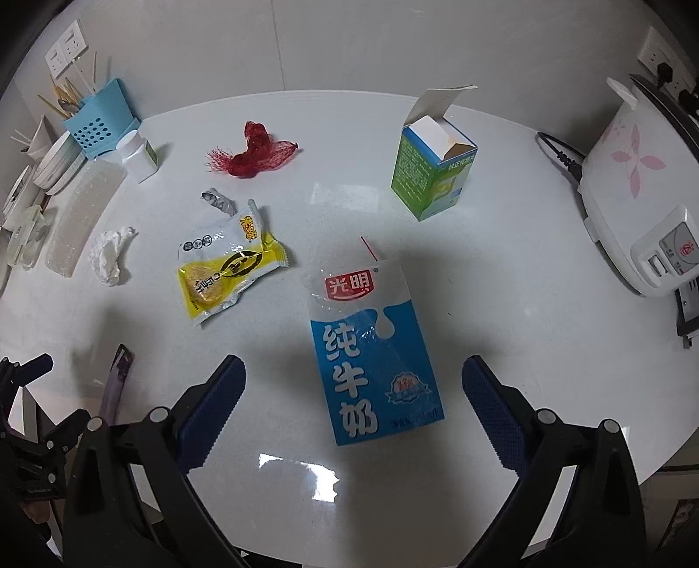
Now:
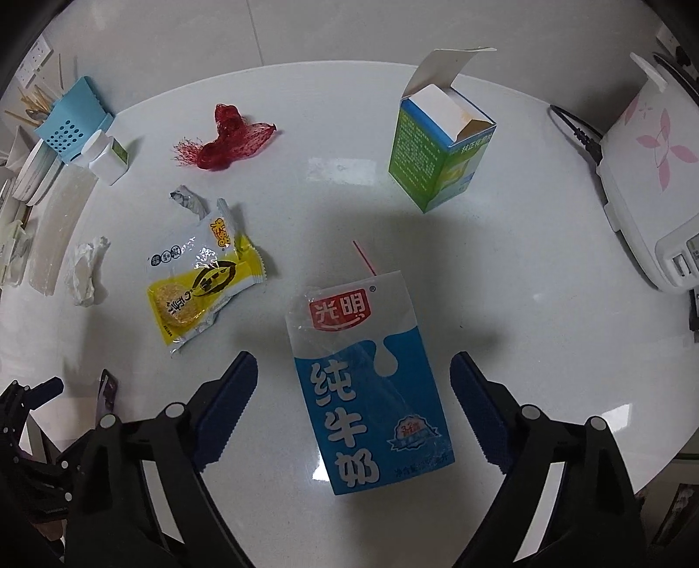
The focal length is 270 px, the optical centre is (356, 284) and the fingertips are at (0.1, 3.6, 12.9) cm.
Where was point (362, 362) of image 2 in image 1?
[366, 326]
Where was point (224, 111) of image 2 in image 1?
[253, 128]
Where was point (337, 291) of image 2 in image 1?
[348, 270]
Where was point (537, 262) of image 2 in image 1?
[520, 267]
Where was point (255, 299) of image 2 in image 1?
[275, 285]
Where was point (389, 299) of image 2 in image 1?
[389, 278]
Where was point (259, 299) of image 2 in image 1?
[278, 284]
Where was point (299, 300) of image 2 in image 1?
[316, 277]
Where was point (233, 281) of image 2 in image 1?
[259, 265]
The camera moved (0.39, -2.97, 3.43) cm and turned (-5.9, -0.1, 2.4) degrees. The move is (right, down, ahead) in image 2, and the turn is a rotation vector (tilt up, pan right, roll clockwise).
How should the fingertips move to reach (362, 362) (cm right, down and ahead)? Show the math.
Same point in image 1: (366, 326)
Lens distortion: small
With the camera's turn undone = (366, 326) rotated by (5.9, 0.1, -2.4) degrees = (368, 297)
Shift in y = 297 - 362 = -65 px
Pixels from centre = 297 - 284 = 13 px
Depth = (focal length * move down - pixels from centre * move ahead) / shift = (270 * (-2.97) - 13 * 3.43) / (-65) = (-801.9 - 44.59) / (-65) = -846.49 / (-65) = 13.0 cm
Right of the camera = (x - centre x) * depth / focal length = (362 - 356) * 13.0 / 270 = 0.3 cm
Down from the camera = (y - centre y) * depth / focal length = (362 - 284) * 13.0 / 270 = 3.8 cm
From the fingertips = (right, down, depth) - fingertips = (0.3, 3.8, 13.0) - (0.1, 3.6, 12.9) = (0.2, 0.2, 0.1) cm
Would the fingertips close on that exact spot? yes
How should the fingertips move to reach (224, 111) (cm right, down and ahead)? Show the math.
Same point in image 1: (253, 128)
Lens distortion: too large to triangulate
Estimated depth ~ 19.4 cm
Right of the camera ~ -12.5 cm
Down from the camera ~ -16.4 cm
From the fingertips = (right, down, depth) - fingertips = (-12.5, -16.4, 19.4) - (0.1, 3.6, 12.9) = (-12.6, -20.0, 6.5) cm
Would the fingertips close on that exact spot? no
